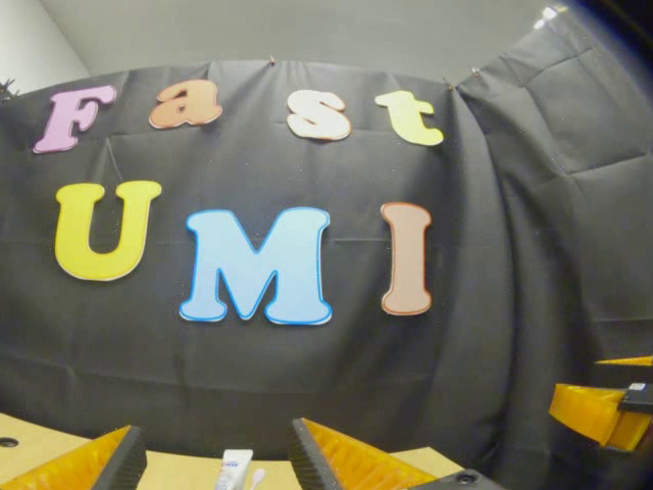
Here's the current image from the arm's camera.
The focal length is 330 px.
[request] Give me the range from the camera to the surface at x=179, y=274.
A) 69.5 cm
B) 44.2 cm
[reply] A
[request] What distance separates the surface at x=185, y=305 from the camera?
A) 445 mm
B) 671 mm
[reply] B
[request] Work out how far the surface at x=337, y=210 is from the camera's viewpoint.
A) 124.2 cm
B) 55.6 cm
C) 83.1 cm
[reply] C
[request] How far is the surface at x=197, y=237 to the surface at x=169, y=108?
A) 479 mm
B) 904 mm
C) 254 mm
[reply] A
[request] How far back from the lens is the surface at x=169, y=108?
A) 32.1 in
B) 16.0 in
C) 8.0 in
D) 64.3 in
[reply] A
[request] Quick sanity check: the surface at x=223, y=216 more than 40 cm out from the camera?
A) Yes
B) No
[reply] A
